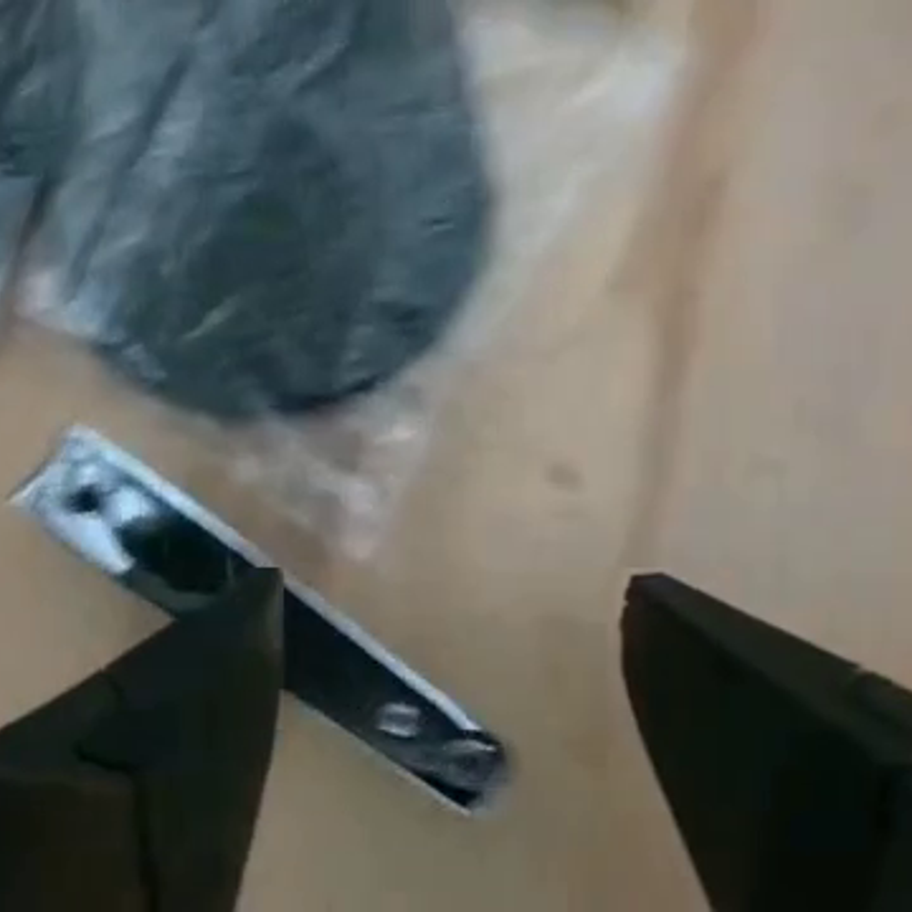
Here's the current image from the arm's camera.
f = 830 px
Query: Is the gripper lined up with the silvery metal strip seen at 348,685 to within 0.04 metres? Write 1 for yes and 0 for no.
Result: 1
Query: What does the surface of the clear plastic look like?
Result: It is wrinkled and shiny, with pale highlights along the creases.
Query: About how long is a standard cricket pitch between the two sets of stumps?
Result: About 20 metres (22 yards)
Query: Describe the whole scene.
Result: A shiny metal strip lies diagonally on a tan, wood-like surface, partly hidden by one of the gripper's two black fingers. Above it is a dark item with a curved edge, wrapped in clear plastic. The picture is rather blurry.
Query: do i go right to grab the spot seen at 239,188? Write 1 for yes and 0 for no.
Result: 0
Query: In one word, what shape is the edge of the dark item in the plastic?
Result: Rounded
